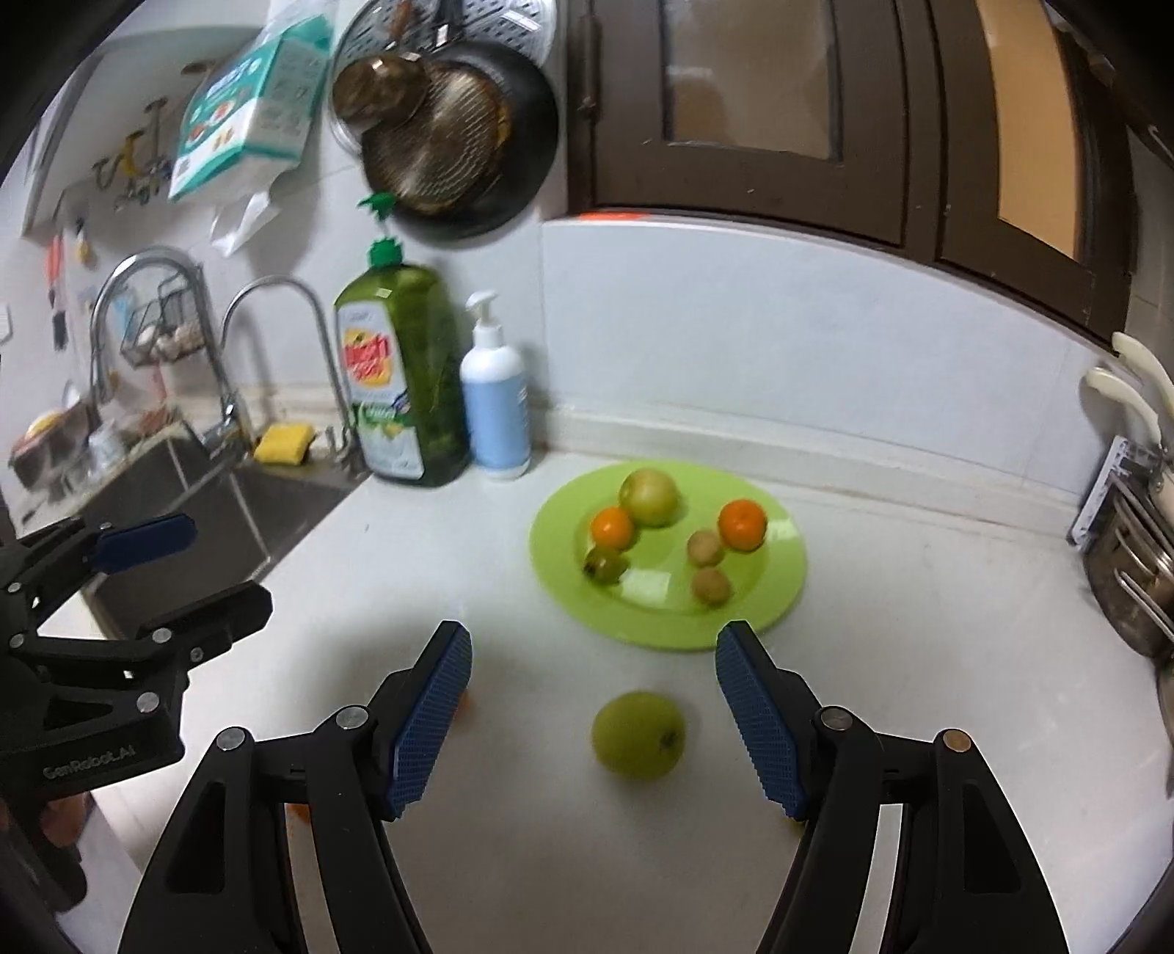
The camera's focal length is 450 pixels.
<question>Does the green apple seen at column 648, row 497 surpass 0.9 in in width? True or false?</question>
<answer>True.</answer>
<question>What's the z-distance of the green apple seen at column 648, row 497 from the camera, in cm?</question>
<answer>Approximately 36.2 cm.</answer>
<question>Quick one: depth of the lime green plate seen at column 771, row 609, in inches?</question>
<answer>Approximately 11.5 in.</answer>
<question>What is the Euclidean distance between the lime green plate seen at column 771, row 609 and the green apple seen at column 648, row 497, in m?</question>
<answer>Approximately 0.132 m.</answer>
